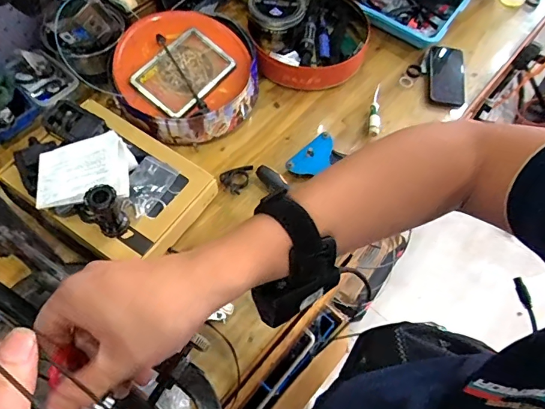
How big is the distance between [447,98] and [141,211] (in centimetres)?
72.6

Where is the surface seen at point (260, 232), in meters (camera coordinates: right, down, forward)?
(-0.008, 0.018, 0.278)

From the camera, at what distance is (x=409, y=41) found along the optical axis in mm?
1057

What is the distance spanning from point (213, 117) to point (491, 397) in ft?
2.217

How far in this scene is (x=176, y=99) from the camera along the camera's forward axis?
83.5 cm

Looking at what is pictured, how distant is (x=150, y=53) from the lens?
0.853 metres

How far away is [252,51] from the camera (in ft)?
3.033

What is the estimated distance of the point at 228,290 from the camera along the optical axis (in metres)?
0.260

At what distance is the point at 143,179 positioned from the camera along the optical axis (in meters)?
0.754

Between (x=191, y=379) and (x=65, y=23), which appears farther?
(x=65, y=23)

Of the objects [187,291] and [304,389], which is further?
[304,389]

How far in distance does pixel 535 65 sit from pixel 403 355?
2.147m

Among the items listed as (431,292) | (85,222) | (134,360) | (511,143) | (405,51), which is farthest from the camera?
(431,292)

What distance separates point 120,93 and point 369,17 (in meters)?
0.618

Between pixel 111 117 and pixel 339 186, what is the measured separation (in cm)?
64.7

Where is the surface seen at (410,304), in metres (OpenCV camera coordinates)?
(0.528, 0.383, 1.608)

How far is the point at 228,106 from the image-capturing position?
83.5cm

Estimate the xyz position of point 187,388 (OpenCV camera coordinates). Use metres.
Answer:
(-0.066, 0.142, 0.326)

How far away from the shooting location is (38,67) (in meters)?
0.895

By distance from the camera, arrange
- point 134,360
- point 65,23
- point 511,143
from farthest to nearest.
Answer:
point 65,23 → point 511,143 → point 134,360

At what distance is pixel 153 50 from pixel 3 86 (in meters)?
0.292

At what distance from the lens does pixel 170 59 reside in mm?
859

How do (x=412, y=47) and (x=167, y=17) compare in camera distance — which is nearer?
(x=167, y=17)
